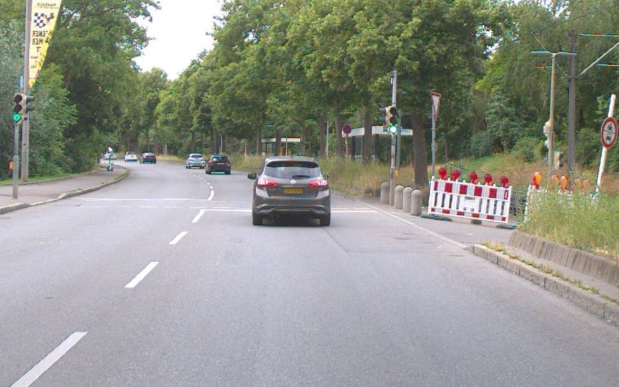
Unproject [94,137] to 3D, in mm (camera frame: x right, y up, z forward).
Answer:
(-15101, 3739, 72329)

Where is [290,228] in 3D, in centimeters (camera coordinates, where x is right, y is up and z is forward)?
(-40, -70, 2181)

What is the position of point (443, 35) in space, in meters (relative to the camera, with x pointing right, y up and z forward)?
(4.58, 5.16, 34.89)

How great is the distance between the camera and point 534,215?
15940 millimetres

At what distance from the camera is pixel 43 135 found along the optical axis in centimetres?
5133

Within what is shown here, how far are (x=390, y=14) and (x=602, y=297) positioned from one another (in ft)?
82.4

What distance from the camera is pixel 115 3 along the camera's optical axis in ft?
204

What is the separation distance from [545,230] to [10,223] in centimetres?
1243

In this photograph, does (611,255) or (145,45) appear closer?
(611,255)

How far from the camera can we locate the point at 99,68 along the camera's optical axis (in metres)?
60.2

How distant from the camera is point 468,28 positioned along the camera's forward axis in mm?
36499

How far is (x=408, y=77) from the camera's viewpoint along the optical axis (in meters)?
37.5

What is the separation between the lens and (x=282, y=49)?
140ft

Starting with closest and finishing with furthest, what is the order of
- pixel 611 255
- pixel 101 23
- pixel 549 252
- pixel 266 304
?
pixel 266 304 → pixel 611 255 → pixel 549 252 → pixel 101 23

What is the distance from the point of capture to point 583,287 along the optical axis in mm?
11395

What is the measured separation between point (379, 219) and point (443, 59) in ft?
35.7

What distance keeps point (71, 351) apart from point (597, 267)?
6524 mm

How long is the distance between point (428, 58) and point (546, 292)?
23272 millimetres

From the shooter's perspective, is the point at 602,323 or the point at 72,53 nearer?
the point at 602,323

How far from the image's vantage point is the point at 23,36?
163ft

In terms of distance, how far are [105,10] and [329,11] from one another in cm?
3825

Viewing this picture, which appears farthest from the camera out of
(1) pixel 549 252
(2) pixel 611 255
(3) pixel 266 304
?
(1) pixel 549 252
